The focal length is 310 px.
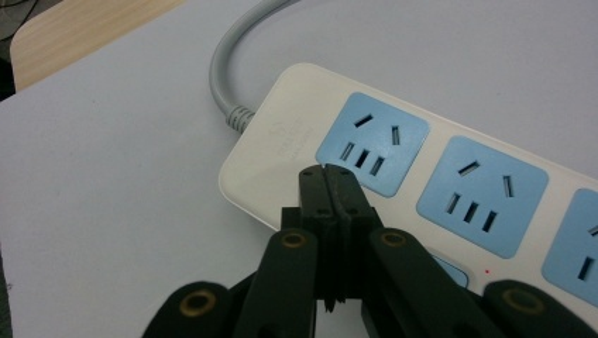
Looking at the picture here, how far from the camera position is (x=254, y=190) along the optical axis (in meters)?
0.123

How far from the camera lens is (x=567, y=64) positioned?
14.3cm

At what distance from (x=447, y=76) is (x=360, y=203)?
0.352 ft

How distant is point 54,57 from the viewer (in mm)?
241

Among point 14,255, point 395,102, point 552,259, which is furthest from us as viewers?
point 14,255

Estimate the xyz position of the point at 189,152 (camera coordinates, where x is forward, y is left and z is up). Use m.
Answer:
(0.167, 0.059, 0.009)

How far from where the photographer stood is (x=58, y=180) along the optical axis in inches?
7.05

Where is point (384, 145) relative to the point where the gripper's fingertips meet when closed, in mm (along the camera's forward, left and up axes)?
(5, -23, 15)

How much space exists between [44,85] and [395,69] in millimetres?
226

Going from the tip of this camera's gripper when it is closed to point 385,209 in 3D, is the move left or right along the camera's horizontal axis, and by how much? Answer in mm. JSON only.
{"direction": "right", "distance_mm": 21}

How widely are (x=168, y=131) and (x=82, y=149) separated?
0.057 metres

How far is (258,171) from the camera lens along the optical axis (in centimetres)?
12.5

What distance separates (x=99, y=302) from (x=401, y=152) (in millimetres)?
162

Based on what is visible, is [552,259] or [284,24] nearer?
[552,259]

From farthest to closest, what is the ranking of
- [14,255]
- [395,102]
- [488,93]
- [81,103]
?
[81,103] → [14,255] → [488,93] → [395,102]

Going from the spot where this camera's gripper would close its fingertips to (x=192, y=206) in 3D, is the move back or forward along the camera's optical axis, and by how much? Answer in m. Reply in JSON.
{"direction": "forward", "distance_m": 0.046}

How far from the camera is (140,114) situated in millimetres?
181

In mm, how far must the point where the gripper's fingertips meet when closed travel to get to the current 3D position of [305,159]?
16

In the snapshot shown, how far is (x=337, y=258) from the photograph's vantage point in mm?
79

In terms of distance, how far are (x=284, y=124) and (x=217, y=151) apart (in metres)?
0.052

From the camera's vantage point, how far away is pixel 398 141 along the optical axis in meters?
0.117

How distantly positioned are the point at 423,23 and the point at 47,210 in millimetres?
236

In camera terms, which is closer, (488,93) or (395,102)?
(395,102)

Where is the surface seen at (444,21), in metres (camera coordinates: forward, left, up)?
(0.160, -0.078, 0.078)

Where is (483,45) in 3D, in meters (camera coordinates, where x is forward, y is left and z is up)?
(0.153, -0.094, 0.062)

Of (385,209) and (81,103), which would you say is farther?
(81,103)

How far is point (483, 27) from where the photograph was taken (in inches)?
6.12
